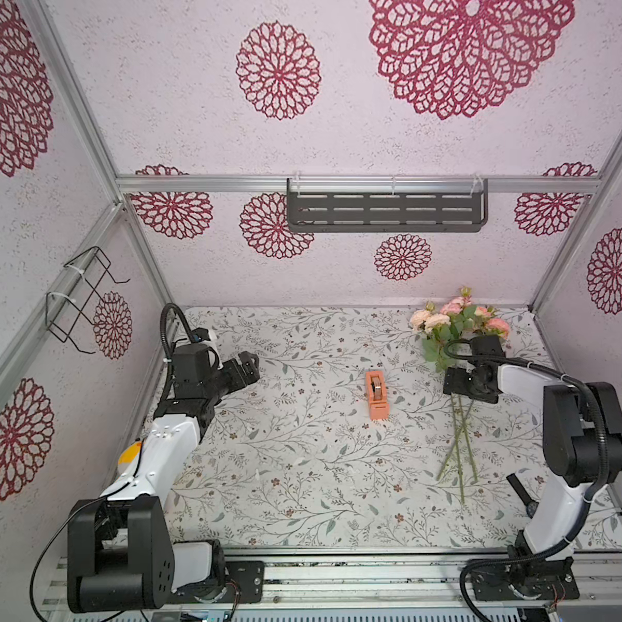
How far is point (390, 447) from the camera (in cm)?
94.1
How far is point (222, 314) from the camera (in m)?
1.23
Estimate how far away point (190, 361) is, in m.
0.65
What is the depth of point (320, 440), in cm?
95.1
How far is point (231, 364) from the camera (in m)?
0.78
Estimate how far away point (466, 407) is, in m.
1.01
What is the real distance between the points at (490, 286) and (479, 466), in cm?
59.6
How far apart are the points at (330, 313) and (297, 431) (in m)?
0.42
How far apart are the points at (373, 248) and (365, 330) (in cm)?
24.7
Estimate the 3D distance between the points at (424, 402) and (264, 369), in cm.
44.8
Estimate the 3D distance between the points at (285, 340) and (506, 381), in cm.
64.7
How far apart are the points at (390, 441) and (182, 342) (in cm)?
67.4
